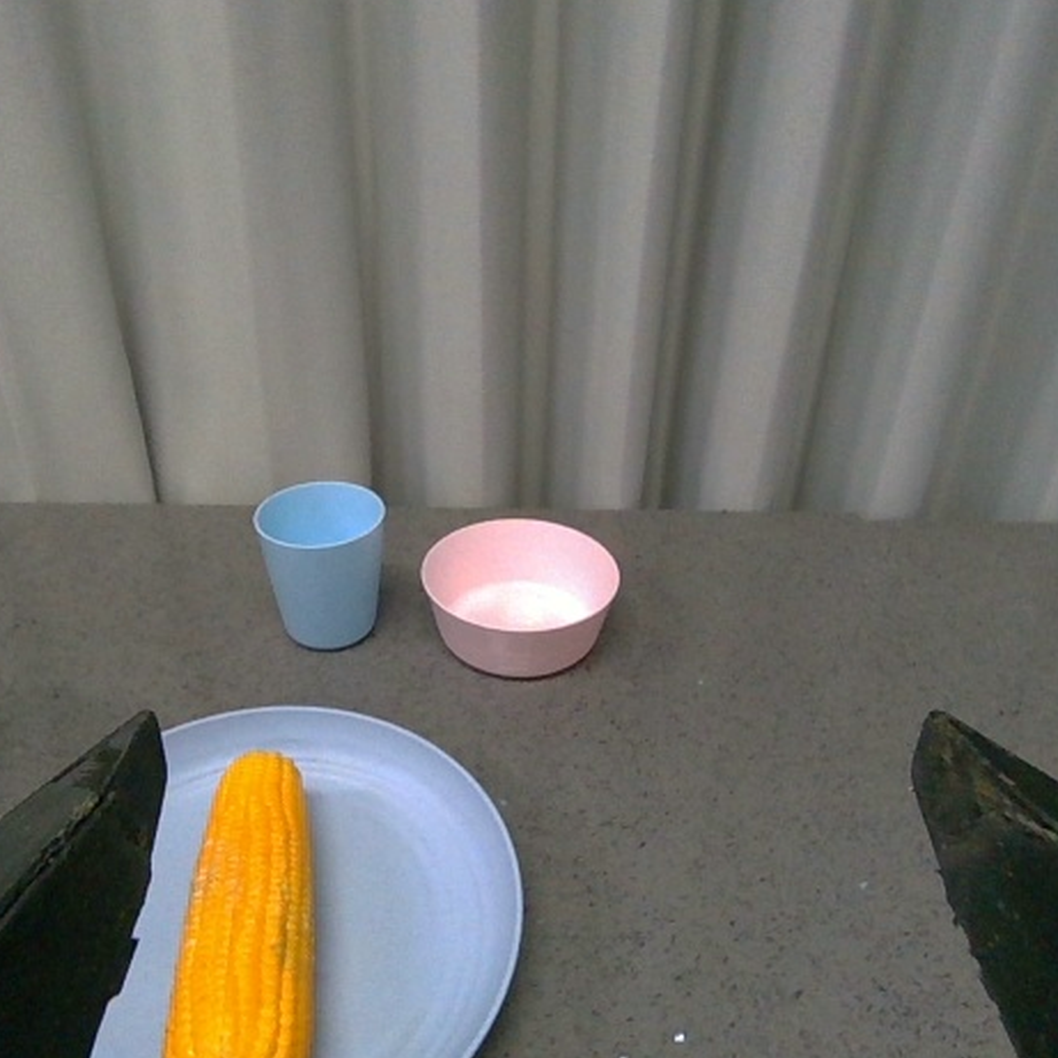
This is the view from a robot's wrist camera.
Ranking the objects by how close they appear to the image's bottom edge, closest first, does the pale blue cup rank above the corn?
no
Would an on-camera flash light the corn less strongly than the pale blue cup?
no
